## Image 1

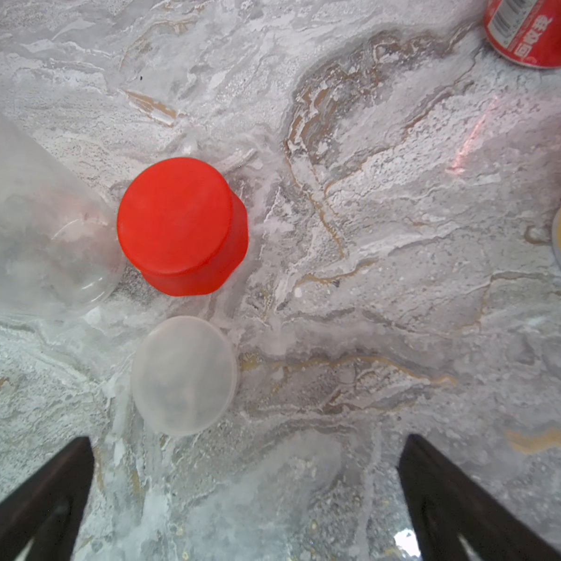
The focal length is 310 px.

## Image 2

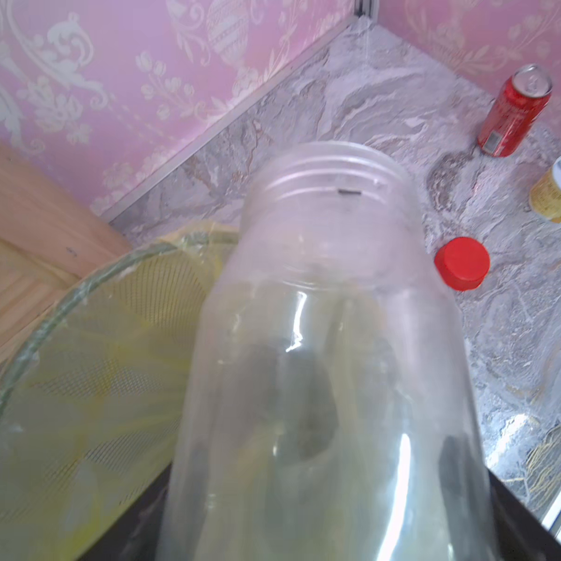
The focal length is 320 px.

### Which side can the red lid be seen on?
Right.

